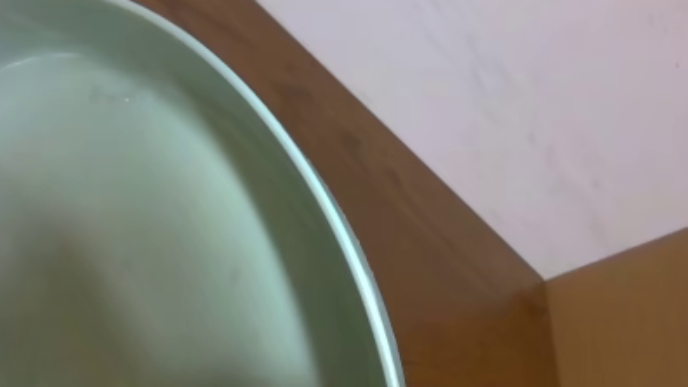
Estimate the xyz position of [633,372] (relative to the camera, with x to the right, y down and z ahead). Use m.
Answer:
(0.391, 0.241, 0.714)

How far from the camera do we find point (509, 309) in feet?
2.505

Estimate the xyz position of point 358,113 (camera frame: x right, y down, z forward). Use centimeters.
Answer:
(1.9, -9.3, 68.0)

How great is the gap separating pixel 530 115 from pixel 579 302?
336mm

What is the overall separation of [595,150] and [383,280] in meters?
0.350

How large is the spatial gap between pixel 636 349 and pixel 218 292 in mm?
769

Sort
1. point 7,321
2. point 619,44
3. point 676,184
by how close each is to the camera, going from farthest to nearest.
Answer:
point 676,184 → point 619,44 → point 7,321

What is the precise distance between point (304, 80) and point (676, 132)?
46.1 centimetres

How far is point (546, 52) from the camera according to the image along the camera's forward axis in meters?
0.619

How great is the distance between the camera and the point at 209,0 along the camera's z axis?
55.6 centimetres

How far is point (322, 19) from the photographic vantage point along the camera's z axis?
0.614 meters

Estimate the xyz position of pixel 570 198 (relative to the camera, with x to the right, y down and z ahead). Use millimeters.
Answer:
(321, 7, 775)

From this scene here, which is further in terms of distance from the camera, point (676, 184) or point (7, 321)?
point (676, 184)

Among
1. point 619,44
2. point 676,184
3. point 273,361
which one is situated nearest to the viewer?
point 273,361

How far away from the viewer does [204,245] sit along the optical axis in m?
0.120

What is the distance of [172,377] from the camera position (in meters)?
0.125

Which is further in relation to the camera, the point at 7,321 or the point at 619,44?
the point at 619,44

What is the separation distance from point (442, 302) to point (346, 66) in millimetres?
291

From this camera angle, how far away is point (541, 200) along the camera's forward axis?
780 millimetres

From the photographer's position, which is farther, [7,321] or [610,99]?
[610,99]

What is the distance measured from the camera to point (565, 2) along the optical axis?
1.895ft

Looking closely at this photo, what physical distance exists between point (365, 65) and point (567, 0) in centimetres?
22.3

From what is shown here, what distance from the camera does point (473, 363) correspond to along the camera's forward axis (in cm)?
62.7
